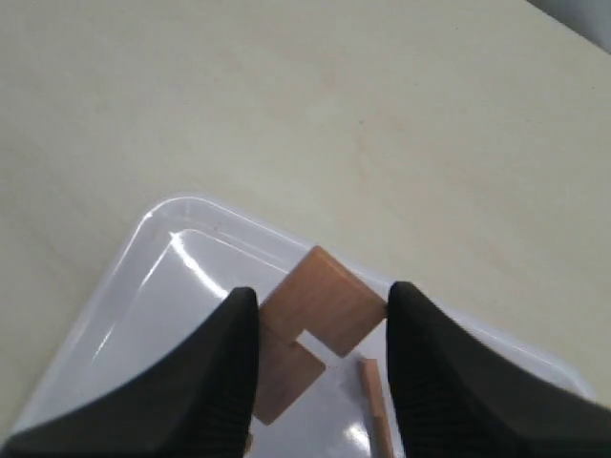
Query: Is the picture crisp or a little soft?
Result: A little soft
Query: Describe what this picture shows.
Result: Two dark gripper fingers are positioned around a brown block above a shiny white tray holding other brown pieces, on a pale beige surface.
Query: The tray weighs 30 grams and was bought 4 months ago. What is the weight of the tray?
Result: 30 grams
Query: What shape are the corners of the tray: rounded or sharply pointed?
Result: Rounded
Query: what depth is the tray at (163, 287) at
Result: 25.6 cm
